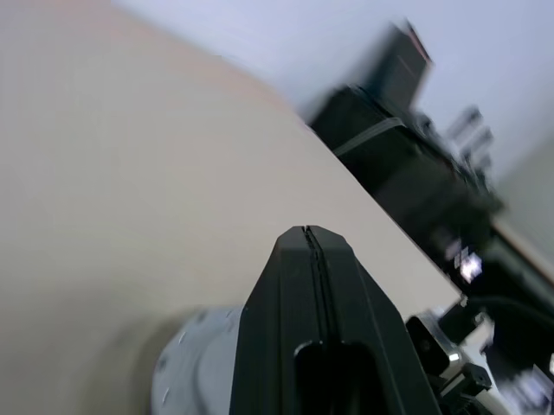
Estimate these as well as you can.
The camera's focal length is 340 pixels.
<question>What depth would a depth sensor at the camera report for the surface at (170, 371)? No need to be exact.</question>
<answer>178 millimetres</answer>
<question>Tell me the distance between the camera and the surface at (338, 92). No need to be exact.</question>
<answer>957 millimetres</answer>
<question>What's the distance to the surface at (411, 21) from the camera position? No need to be exact.</question>
<answer>888 millimetres</answer>
<question>What's the range from the camera to the surface at (344, 245)? No need to be exact.</question>
<answer>77 millimetres</answer>
<question>Estimate depth: the surface at (325, 273). No need to be exact.</question>
<answer>70 millimetres</answer>
<question>How far back from the lens is the surface at (177, 403)? No need to be exact.</question>
<answer>169 millimetres</answer>
<question>Estimate depth: the surface at (157, 380). No need to be exact.</question>
<answer>172 millimetres</answer>
